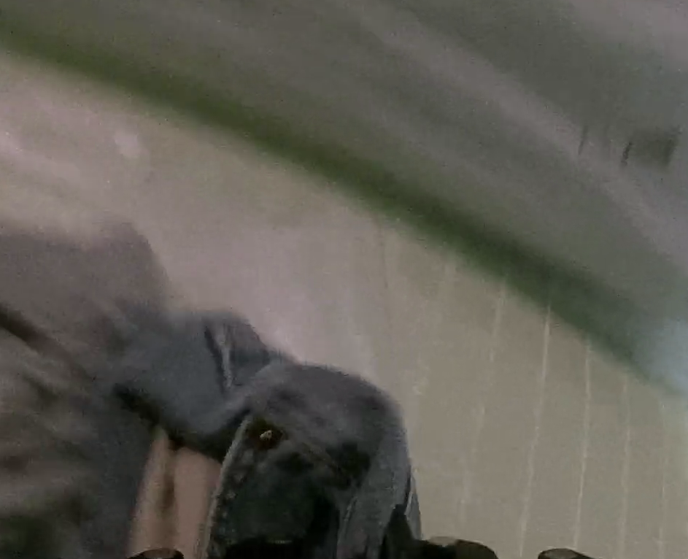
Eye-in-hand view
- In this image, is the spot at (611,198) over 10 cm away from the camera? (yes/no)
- Yes.
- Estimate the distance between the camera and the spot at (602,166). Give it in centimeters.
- 27 cm.
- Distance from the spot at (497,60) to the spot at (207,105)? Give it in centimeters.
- 17 cm.
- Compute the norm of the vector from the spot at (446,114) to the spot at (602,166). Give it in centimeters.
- 9 cm.
